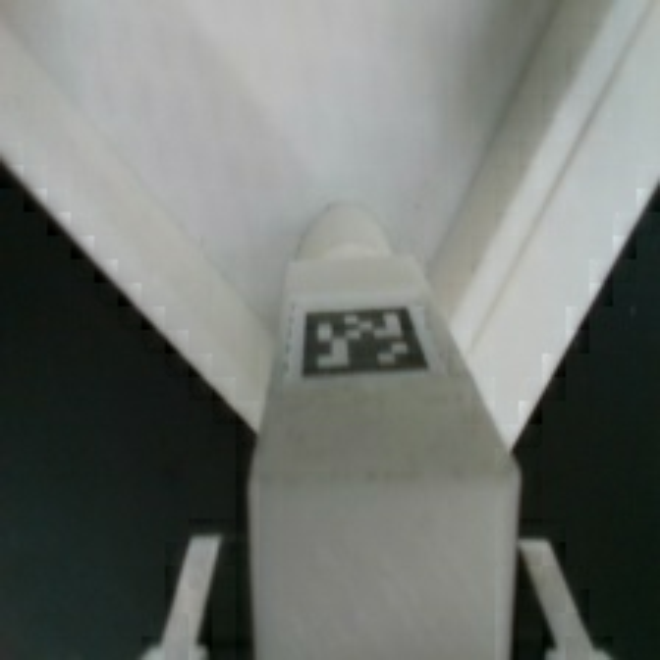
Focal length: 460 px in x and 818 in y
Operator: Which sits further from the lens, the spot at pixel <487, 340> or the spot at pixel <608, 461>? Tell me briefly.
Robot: I'd go with the spot at pixel <608, 461>.
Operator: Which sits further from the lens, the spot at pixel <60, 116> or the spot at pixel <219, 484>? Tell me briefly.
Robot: I'd go with the spot at pixel <219, 484>.
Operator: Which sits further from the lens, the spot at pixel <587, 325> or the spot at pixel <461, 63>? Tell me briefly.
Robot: I'd go with the spot at pixel <587, 325>.
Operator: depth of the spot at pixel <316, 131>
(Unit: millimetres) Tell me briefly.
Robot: Approximately 135 millimetres.
